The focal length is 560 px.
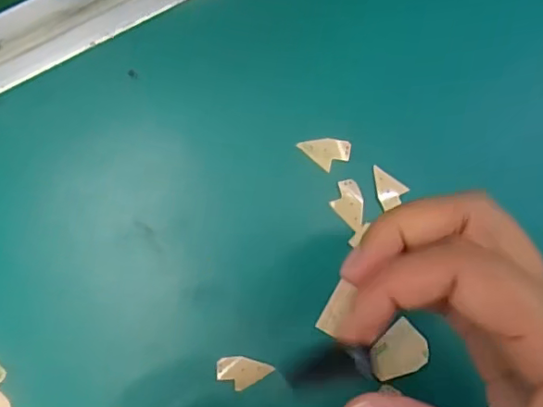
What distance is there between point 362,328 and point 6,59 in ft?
0.729

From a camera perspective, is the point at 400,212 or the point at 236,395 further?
the point at 236,395

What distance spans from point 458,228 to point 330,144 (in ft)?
0.352

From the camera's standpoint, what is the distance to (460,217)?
0.185m

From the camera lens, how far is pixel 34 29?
11.05 inches

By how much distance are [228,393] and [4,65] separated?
0.637 ft

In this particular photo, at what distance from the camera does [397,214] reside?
189mm

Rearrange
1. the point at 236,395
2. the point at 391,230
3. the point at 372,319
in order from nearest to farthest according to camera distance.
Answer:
1. the point at 372,319
2. the point at 391,230
3. the point at 236,395

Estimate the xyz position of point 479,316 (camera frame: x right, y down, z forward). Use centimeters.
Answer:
(5.9, 3.2, 15.8)

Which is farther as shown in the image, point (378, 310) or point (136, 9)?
point (136, 9)

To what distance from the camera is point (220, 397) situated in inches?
10.33

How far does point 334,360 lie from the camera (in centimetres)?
27.0

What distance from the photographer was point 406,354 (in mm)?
270

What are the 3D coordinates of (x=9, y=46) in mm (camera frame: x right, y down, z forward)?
(-130, -78, 278)

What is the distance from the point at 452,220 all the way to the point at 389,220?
0.80 inches

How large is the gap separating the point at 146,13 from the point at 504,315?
22.2 centimetres

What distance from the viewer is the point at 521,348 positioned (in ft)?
0.508

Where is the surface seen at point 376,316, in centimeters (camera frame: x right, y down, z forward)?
(3.1, 3.4, 16.6)

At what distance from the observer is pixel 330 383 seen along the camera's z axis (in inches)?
10.56

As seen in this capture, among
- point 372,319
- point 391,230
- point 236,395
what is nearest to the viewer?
point 372,319

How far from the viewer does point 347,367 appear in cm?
27.0

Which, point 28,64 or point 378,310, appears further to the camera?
point 28,64

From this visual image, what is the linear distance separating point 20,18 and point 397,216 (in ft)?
0.704
